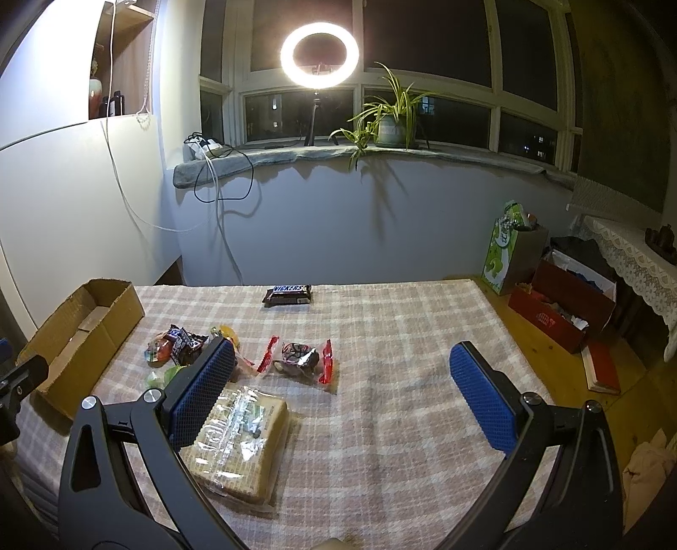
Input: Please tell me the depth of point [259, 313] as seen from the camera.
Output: About 38.6 centimeters
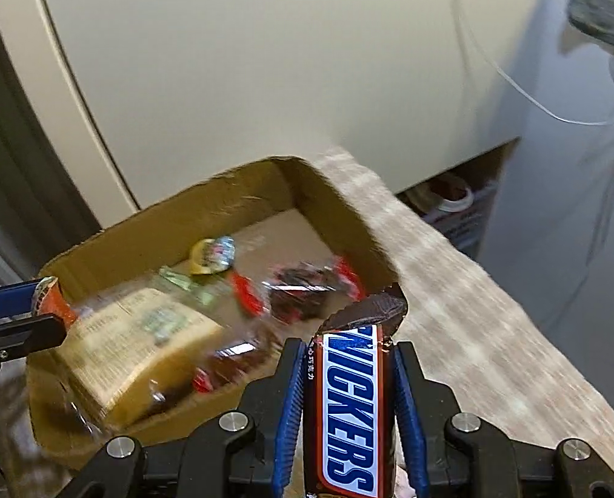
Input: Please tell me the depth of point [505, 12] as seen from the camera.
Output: About 39.0 centimeters
